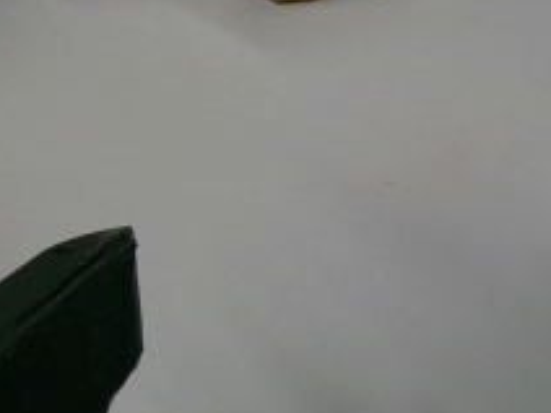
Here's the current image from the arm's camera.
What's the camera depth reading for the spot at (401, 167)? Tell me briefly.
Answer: The spot at (401, 167) sits 8.0 in from the camera.
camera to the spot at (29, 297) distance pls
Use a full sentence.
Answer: The distance between the lens and the spot at (29, 297) is 2.8 in.
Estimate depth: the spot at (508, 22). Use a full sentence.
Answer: The picture puts the spot at (508, 22) at a depth of 9.5 in.
